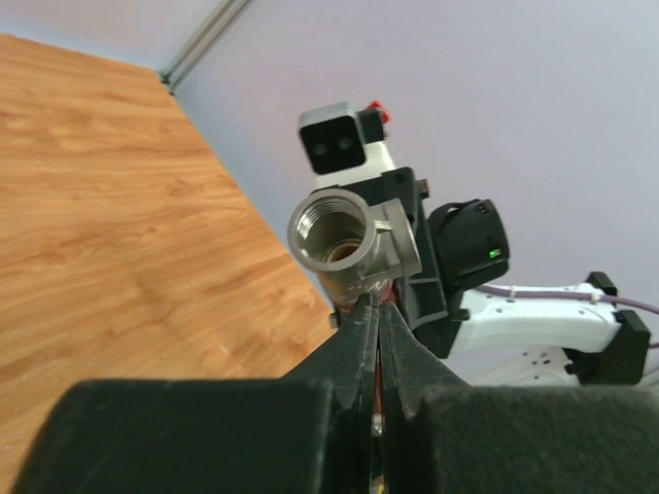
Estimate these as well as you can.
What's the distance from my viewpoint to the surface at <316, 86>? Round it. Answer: About 87 centimeters
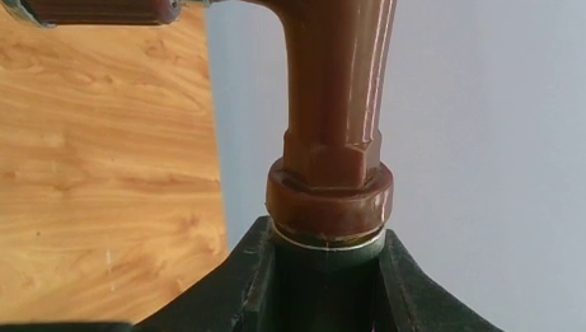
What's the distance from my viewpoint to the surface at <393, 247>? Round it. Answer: About 12 centimeters
